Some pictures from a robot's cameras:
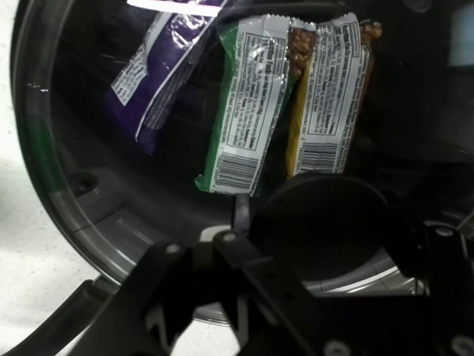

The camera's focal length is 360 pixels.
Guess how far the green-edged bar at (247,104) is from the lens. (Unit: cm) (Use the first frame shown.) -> The range from the camera to the green-edged bar at (247,104) is 21.4 cm.
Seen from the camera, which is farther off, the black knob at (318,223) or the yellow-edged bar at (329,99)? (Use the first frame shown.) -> As for the black knob at (318,223) and the yellow-edged bar at (329,99), the farther away is the yellow-edged bar.
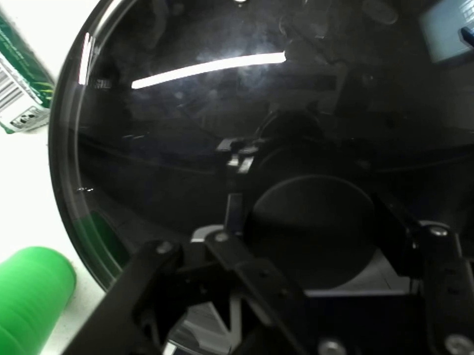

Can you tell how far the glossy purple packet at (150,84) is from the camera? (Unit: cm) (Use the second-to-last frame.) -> The glossy purple packet at (150,84) is at a depth of 20.0 cm.
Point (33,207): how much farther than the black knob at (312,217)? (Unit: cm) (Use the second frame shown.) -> The front-to-back separation from the black knob at (312,217) back to point (33,207) is 14.0 cm.
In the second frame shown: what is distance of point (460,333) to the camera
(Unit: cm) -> Point (460,333) is at a depth of 7.1 cm.
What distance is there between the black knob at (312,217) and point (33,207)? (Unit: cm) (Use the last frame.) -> The direct distance between the black knob at (312,217) and point (33,207) works out to 23.9 cm.
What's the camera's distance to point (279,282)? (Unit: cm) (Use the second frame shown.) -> The estimated depth of point (279,282) from the camera is 9.0 cm.
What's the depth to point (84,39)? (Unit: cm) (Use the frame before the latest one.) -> Point (84,39) appears at a camera distance of 21.2 cm.
